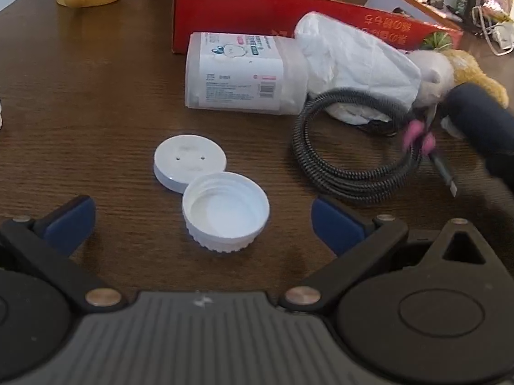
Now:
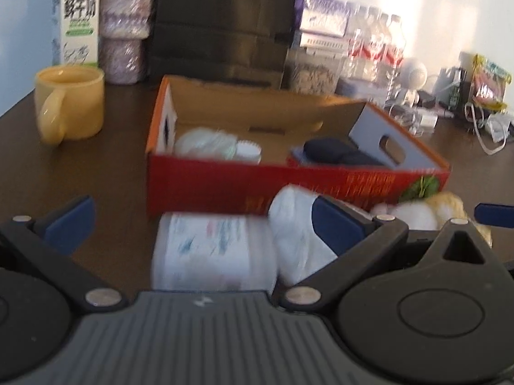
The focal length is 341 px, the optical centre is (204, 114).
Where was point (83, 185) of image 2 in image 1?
[106, 35]
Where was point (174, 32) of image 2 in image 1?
out of view
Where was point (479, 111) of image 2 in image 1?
[487, 21]
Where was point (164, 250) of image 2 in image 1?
[198, 52]
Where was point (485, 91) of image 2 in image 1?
[493, 3]
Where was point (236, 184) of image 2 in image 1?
[261, 13]
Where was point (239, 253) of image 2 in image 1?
[272, 56]
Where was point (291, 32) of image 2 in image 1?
out of view
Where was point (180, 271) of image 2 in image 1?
[215, 69]
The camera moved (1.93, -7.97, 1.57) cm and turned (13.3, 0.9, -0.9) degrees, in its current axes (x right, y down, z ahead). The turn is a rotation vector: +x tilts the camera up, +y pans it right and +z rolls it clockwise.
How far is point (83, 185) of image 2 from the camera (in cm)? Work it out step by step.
Same point in image 1: (106, 35)
Lens distortion: too large to triangulate
Depth ≈ 33.6 cm
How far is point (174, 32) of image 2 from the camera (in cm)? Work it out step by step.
Same point in image 1: out of view, so can't triangulate
Depth ≈ 62.2 cm
